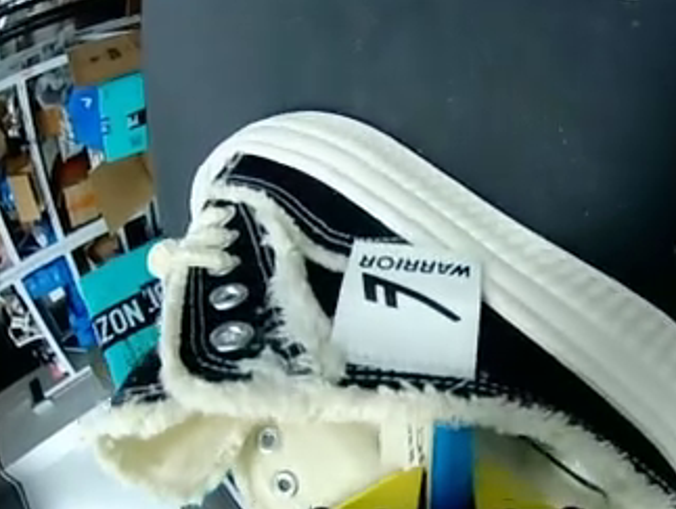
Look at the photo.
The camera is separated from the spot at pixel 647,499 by 0.067 m.
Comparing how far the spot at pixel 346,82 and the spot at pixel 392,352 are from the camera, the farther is the spot at pixel 346,82.
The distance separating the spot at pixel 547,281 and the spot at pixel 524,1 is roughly 0.078 m.
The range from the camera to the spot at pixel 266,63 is 0.218 m.
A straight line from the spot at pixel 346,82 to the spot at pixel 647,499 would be 0.174 m long.
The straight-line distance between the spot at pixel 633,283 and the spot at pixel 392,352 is 0.070 m.
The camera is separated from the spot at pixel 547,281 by 0.105 m.
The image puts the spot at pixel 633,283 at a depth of 0.100 m.
